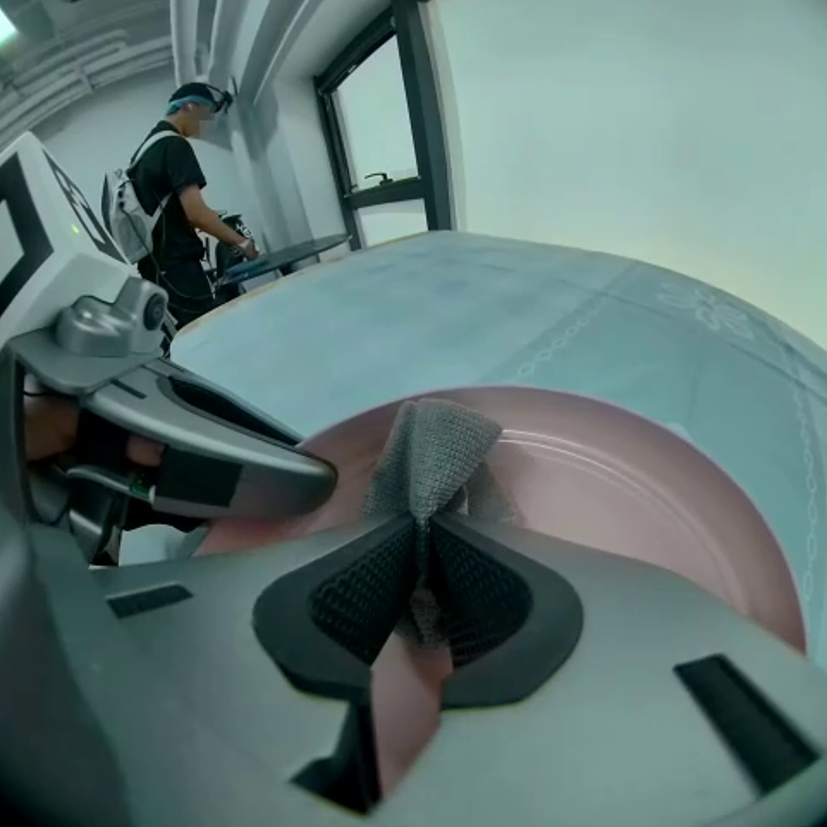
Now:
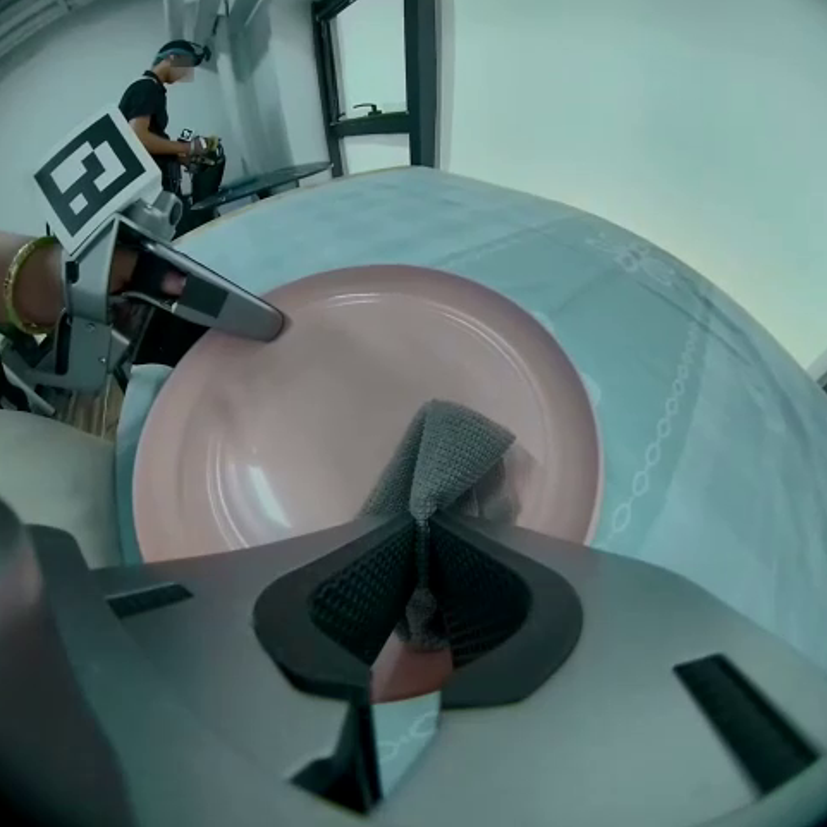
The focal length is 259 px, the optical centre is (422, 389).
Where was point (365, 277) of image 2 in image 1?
hidden
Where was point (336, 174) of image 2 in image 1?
[354, 247]
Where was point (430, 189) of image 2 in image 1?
[464, 254]
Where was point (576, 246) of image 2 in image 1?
[654, 307]
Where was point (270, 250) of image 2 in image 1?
[298, 342]
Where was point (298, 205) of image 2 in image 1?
[322, 282]
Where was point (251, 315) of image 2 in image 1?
[287, 493]
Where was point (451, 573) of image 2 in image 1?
on the gripper
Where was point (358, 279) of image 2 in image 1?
hidden
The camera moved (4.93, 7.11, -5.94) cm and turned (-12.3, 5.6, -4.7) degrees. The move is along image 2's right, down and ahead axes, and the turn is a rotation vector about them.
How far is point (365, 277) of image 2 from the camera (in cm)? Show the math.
In image 1: hidden, so can't triangulate
Depth by eye ≈ 20.1 cm
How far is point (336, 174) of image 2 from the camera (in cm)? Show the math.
In image 1: (354, 247)
Lens distortion: too large to triangulate
Depth by eye ≈ 147.1 cm
